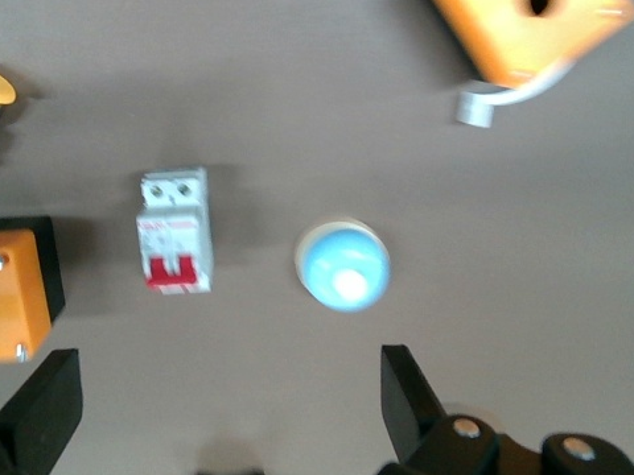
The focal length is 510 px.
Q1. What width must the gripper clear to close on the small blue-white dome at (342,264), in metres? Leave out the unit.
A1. 0.068

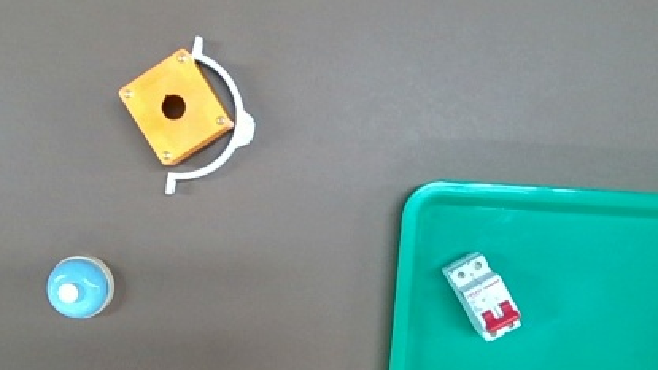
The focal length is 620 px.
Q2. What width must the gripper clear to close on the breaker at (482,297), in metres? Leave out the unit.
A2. 0.043

